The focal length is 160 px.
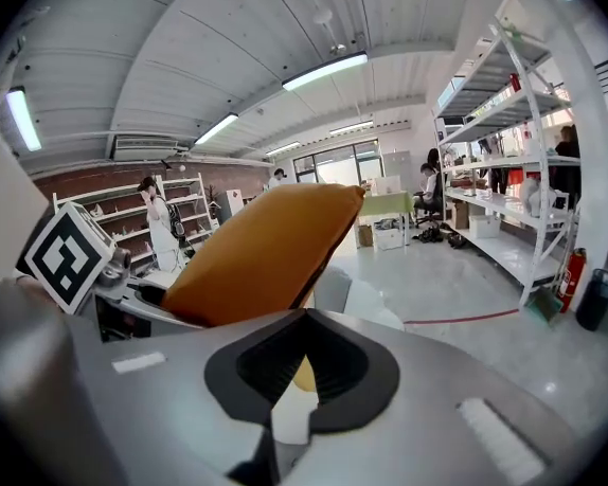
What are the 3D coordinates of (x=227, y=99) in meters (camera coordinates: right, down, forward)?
(-1.349, -2.422, 1.996)

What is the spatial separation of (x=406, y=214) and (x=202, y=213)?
14.445ft

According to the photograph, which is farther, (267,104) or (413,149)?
(413,149)

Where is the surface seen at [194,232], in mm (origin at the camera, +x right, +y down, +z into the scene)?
(-2708, -229, 3556)

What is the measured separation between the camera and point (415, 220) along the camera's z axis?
108.53 inches

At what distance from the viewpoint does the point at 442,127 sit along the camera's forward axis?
337.6cm

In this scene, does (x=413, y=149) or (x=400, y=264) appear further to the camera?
(x=413, y=149)

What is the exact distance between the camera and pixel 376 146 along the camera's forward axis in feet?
14.136

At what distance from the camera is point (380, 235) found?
2097 millimetres

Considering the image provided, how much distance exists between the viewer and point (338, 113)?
3.208 m

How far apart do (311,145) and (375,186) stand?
383.6 centimetres

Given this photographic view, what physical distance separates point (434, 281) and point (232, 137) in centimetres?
498.5

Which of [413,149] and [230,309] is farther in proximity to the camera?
[413,149]

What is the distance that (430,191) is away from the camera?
2159 millimetres

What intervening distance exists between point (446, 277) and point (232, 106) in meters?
4.049

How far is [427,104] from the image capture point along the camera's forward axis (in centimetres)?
240.1

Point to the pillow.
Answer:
(256,245)

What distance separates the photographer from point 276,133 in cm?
398.1
